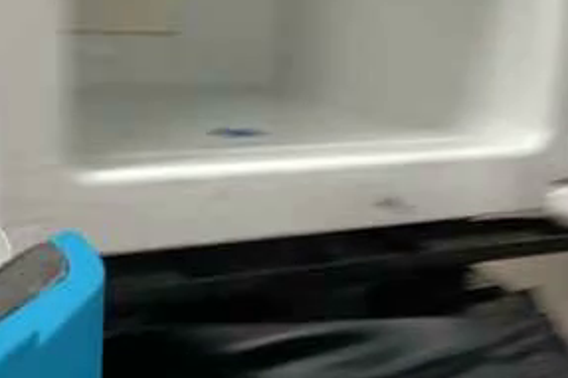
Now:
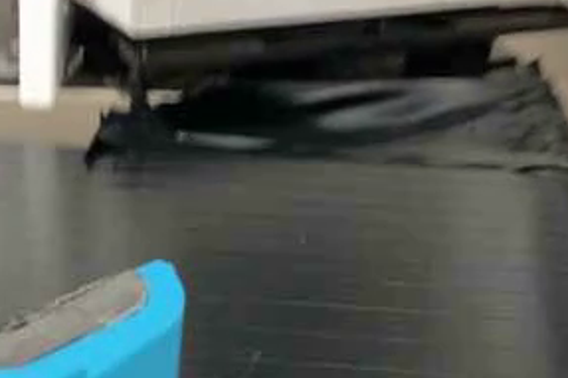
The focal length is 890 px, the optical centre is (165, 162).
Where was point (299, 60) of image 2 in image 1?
[229, 296]
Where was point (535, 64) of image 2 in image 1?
[526, 293]
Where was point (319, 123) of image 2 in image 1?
out of view
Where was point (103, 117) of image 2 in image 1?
out of view
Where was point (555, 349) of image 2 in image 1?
out of view
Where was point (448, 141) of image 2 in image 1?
out of view
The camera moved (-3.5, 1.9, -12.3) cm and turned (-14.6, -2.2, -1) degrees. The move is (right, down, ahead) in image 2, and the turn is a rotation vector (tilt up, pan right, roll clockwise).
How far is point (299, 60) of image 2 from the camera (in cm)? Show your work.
In image 1: (229, 296)
Lens distortion: small
With the camera's turn undone = (229, 296) rotated by (14.6, 2.2, 1) degrees = (263, 69)
Parallax in x = 263 - 299 = -36 px
Pixels from centre = 263 - 165 = 98 px
Depth = (focal length · move right - pixels from centre · move ahead) / parallax = (890 · (-3.5) - 98 · (-12.3)) / (-36) = (-3115 - (-1205.4)) / (-36) = -1909.6 / (-36) = 53.0 cm
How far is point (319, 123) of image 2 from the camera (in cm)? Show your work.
In image 1: out of view, so can't triangulate
Depth by eye ≈ 52.0 cm
